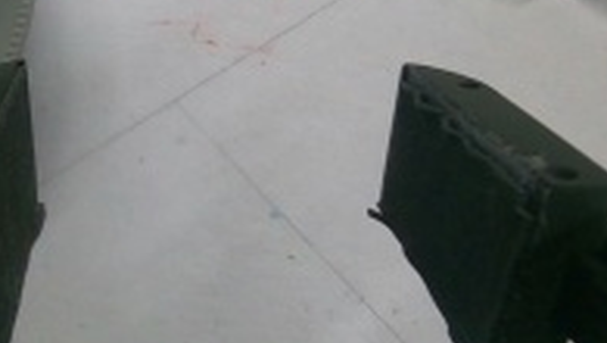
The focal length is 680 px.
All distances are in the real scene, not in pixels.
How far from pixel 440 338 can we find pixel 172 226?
68 millimetres

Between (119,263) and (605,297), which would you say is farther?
(119,263)

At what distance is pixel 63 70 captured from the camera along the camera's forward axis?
184mm

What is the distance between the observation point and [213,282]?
16.0 cm

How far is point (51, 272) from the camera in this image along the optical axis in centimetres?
15.4

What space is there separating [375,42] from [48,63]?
96 millimetres

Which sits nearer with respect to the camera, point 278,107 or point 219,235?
point 219,235

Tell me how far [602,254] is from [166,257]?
0.336ft

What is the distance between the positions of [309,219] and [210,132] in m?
0.036

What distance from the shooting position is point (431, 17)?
0.215 m

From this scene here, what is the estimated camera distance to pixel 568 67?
212 millimetres

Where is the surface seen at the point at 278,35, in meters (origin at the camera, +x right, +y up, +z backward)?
(-0.008, 0.040, -0.203)

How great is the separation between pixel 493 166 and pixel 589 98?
13.3 cm

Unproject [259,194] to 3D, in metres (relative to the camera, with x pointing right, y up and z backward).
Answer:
(-0.012, -0.006, -0.175)

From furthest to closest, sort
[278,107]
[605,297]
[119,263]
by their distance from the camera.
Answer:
1. [278,107]
2. [119,263]
3. [605,297]

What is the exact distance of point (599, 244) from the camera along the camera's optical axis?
3.36 inches

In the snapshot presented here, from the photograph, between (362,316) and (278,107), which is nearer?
(362,316)

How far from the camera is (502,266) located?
0.287ft

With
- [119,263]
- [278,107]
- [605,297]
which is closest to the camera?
[605,297]

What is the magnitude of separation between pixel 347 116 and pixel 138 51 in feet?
0.204

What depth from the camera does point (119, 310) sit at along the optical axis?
15.3cm

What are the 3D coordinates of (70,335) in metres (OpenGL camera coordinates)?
(-0.053, -0.037, -0.147)

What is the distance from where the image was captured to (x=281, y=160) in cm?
18.1
